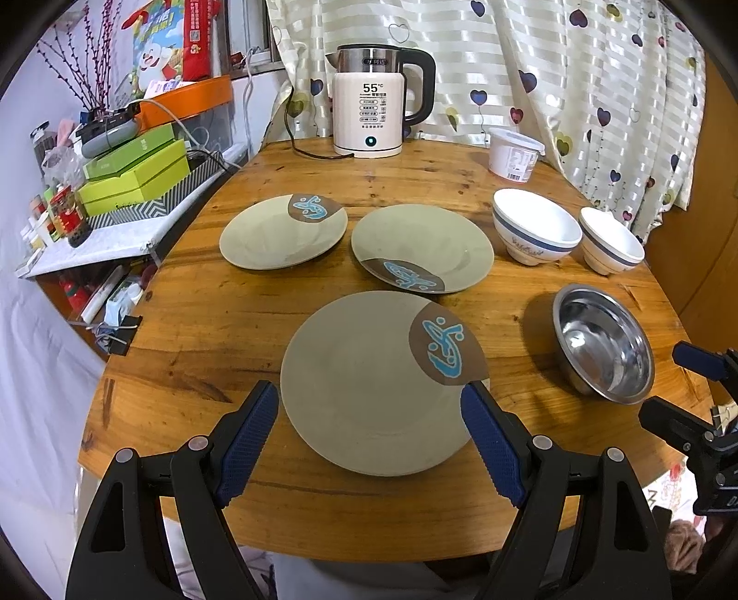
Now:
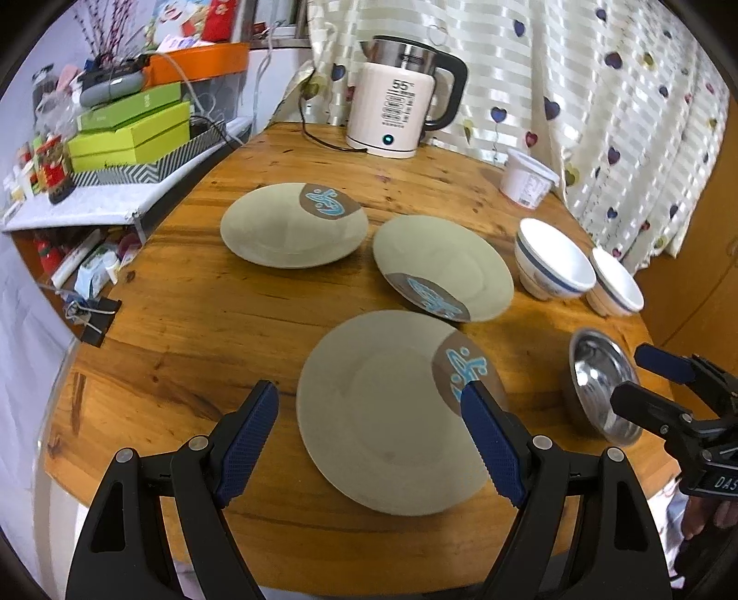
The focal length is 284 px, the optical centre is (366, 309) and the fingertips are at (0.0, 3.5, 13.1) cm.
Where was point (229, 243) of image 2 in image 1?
[226, 256]
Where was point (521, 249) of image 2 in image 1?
[498, 219]
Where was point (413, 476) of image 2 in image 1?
[390, 439]
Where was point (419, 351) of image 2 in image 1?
[395, 326]
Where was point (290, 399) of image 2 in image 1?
[277, 377]
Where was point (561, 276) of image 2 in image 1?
[543, 238]
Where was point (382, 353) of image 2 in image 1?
[359, 331]
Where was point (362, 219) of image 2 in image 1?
[342, 217]
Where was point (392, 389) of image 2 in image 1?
[369, 361]
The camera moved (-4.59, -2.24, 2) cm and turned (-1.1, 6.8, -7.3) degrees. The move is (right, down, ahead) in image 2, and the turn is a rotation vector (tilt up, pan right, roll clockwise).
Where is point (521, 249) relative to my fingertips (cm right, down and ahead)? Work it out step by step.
In image 1: (498, 219)
Lens distortion: too large to triangulate
Estimated depth ~ 26.1 cm
Right of the camera ~ 16.2 cm
Down from the camera ~ -6.3 cm
From the fingertips = (right, down, depth) - fingertips = (16.2, -6.3, 26.1) - (0.0, 3.5, 13.1) = (16.2, -9.8, 13.0) cm
Between the fingers? no
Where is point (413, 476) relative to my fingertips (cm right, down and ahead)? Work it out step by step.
In image 1: (390, 439)
Lens distortion: too large to triangulate
Estimated depth ~ 15.3 cm
Right of the camera ~ 2.9 cm
Down from the camera ~ 10.3 cm
From the fingertips = (right, down, depth) - fingertips = (2.9, 10.3, 15.3) - (0.0, 3.5, 13.1) = (2.9, 6.8, 2.2) cm
Between the fingers? no
